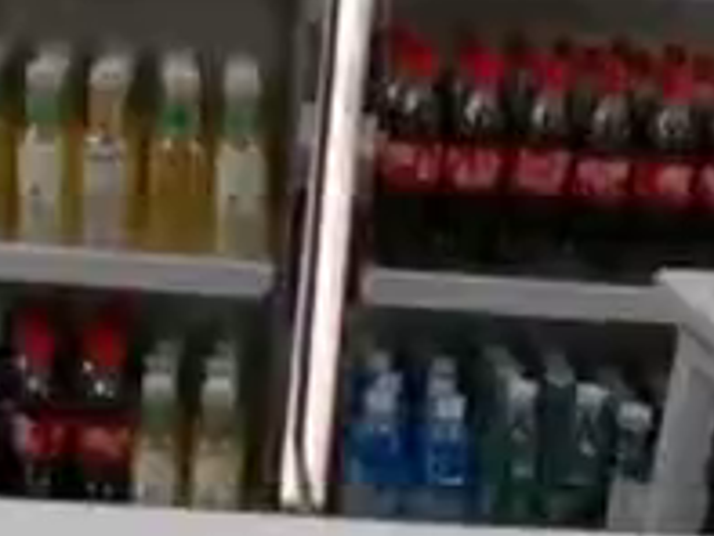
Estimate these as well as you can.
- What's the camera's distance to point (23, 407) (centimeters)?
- Roughly 132.3 cm.
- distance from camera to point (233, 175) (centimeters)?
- 130.0 cm.
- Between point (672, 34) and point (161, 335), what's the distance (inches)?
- I get 30.1 in.
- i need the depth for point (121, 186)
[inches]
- Approximately 50.9 in.
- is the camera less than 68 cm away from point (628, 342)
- no
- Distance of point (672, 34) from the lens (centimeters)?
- 160.7 cm from the camera.
